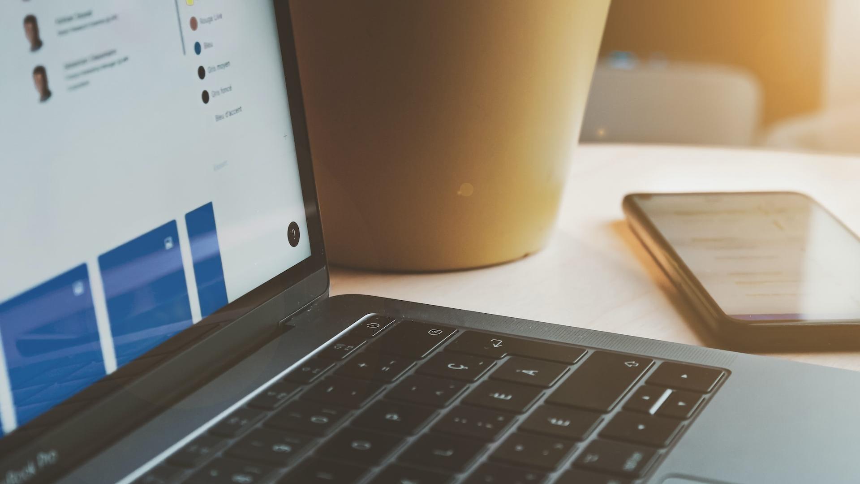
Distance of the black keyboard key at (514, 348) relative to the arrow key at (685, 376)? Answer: about 0.041 m
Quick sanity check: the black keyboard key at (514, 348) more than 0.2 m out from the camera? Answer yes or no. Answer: yes
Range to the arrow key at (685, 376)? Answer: about 0.287 m
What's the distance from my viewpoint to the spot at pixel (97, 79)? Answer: about 0.266 m
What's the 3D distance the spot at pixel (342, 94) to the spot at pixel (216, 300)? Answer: about 0.075 m
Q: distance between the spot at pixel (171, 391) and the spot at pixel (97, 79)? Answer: about 0.072 m
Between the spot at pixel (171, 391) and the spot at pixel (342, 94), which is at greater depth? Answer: the spot at pixel (342, 94)
